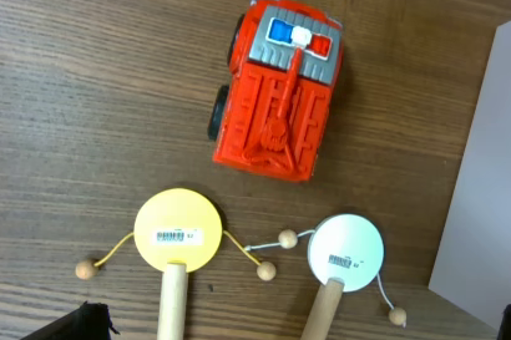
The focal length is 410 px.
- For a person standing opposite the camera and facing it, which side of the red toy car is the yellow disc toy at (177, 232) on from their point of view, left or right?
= right
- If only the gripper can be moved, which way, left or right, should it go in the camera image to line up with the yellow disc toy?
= left
